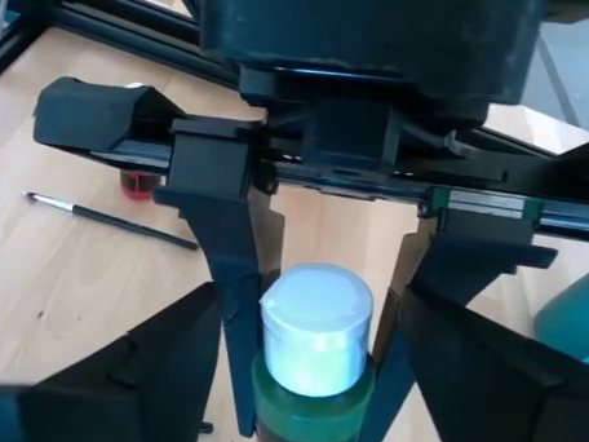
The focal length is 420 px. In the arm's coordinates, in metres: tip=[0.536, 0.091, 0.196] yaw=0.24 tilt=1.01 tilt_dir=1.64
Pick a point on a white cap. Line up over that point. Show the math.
White cap: pixel (318, 301)
Spot straight below the gripper: (317, 301)
Gap right in the image: about -0.003 m
Gap up in the image: about -0.004 m
Image right, in the arm's axes = (cos(yaw), sin(yaw)) = (cos(0.24), sin(0.24)) = (0.971, 0.238)
Image up, in the arm's axes = (-sin(yaw), cos(yaw)) = (-0.238, 0.971)
Move = gap right * image right + gap up * image up = -0.003 * (0.971, 0.238) + (-0.004) * (-0.238, 0.971) = (-0.002, -0.005) m
Target = tip + move = (0.536, 0.091) + (-0.002, -0.005) = (0.534, 0.086) m
Distance to move = sqrt((-0.002)^2 + (-0.005)^2) = 0.005 m
Already lined up (within 0.02 m)? 0.005 < 0.02, so yes
